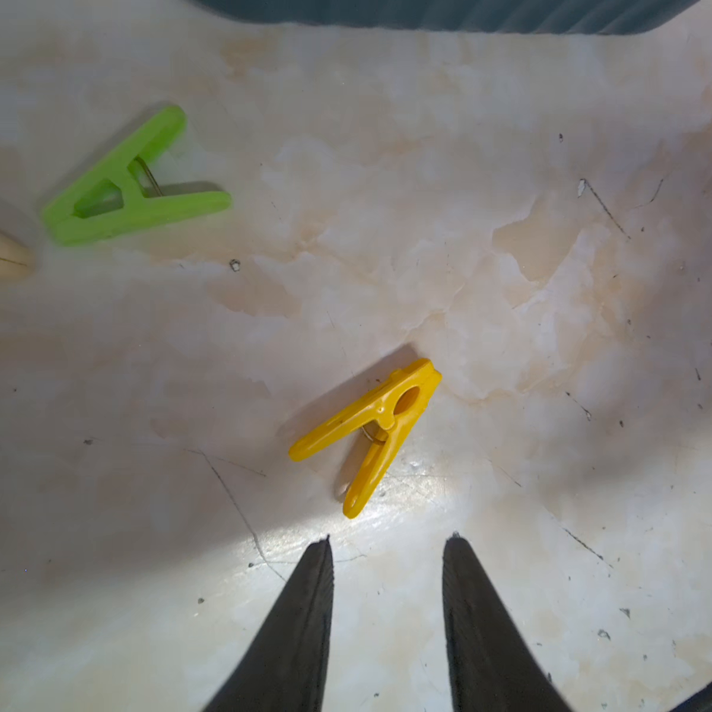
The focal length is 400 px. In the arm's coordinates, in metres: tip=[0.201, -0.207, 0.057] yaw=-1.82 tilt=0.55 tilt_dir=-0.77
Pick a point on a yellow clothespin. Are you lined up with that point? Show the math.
Yellow clothespin: pixel (373, 433)
Where the gripper would land: (345, 506)
Offset right in the picture ≈ 0.010 m
Offset up in the picture ≈ 0.022 m
Picture right, in the arm's axes = (cos(yaw), sin(yaw)) = (cos(-1.82), sin(-1.82)) = (-0.247, -0.969)
Picture up, in the arm's axes = (-sin(yaw), cos(yaw)) = (0.969, -0.247)
Move = offset right · picture right + offset up · picture up = 0.010 · (-0.247, -0.969) + 0.022 · (0.969, -0.247) = (0.019, -0.015) m
New position = tip + move = (0.201, -0.207) + (0.019, -0.015) = (0.220, -0.222) m
Length of the move = √(0.019² + (-0.015)²) = 0.024 m
Lined up (within 0.02 m)? 0.024 ≥ 0.02, so no
